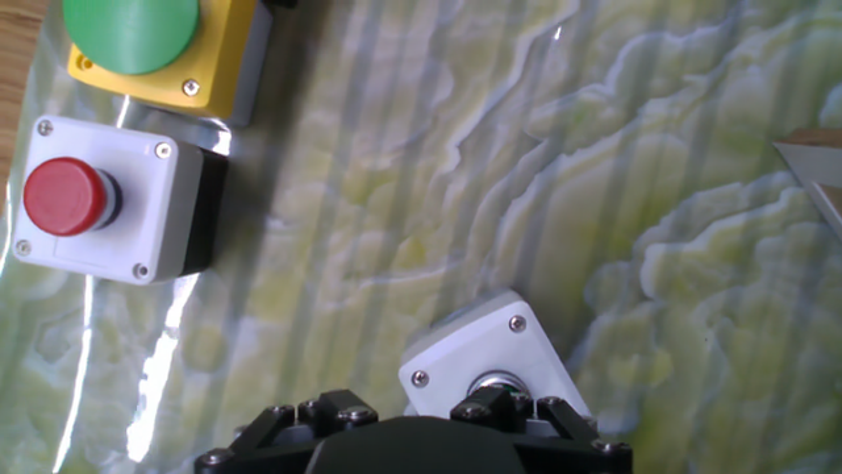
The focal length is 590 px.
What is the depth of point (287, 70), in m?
0.35
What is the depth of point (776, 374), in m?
0.34
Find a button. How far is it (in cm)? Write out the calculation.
Position in the image: (66, 192)
Edges: (66, 158), (66, 236)
Size in the image = 236 − 158 = 78 px
Physical size ≈ 3.4 cm
Distance from the camera = focal length × physical size ÷ size in the image = 590 × 3.4 ÷ 78 = 25.7 cm
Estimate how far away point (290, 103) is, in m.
0.35
